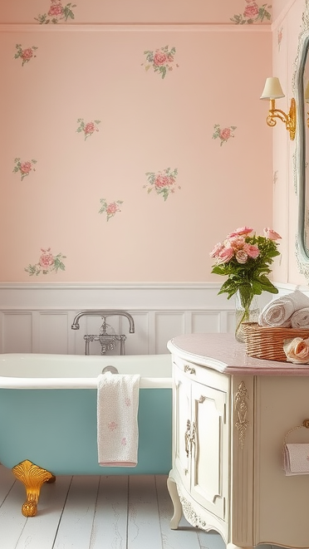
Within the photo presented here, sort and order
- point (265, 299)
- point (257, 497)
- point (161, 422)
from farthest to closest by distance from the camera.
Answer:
point (265, 299), point (161, 422), point (257, 497)

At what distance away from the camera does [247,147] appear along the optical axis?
12.9 ft

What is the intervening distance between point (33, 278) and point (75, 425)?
118cm

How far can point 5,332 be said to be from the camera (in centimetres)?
390

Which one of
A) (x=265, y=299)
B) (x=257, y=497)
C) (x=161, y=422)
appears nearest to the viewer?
(x=257, y=497)

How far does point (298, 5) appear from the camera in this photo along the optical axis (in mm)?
3397

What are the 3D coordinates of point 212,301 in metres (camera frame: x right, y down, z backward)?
(0.34, 0.16, -3.92)

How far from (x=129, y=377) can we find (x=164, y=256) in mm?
1129

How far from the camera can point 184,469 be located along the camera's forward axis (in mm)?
2548

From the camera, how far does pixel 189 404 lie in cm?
249

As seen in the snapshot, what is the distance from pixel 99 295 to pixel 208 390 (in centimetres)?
172

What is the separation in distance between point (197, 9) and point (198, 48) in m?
0.22

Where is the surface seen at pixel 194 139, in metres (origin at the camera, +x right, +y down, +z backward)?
(0.23, -0.78, -3.94)

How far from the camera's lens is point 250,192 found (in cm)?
394

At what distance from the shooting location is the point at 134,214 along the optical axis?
3913 mm

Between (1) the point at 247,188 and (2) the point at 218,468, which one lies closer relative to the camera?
(2) the point at 218,468

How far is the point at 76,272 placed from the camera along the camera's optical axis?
3902mm

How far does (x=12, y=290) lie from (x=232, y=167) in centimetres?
148

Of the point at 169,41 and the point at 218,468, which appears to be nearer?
the point at 218,468

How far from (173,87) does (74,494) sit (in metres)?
2.35

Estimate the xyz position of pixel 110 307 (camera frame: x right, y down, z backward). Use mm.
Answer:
(-264, 198, -3898)

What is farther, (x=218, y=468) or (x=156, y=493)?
(x=156, y=493)

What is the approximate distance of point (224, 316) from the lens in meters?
3.93
